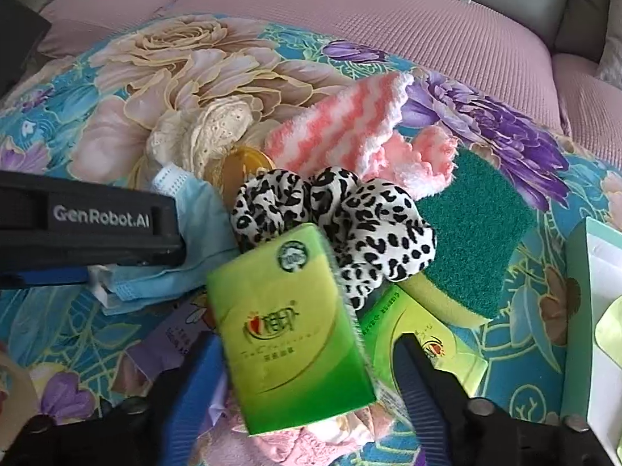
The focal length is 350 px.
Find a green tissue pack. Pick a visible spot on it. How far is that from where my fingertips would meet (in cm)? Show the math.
Where the fingertips would meet: pixel (307, 342), depth ≈ 12.9 cm
Green tissue pack: pixel (286, 325), depth ≈ 10.6 cm
Ahead = object depth - fingertip depth = 10.6 - 12.9 = -2.3 cm
Right of the fingertips ≈ -0.6 cm
Down from the fingertips ≈ -1.2 cm
Total distance = √(ahead² + right² + down²) = √((-2.3)² + (-0.6)² + (-1.2)²) = 2.7 cm
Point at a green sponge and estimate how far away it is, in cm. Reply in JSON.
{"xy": [479, 217], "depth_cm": 16.9}
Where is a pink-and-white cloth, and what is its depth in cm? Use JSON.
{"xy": [347, 131], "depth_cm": 17.5}
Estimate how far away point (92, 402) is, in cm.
14.1
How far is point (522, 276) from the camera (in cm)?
18.9
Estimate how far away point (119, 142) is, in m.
0.25
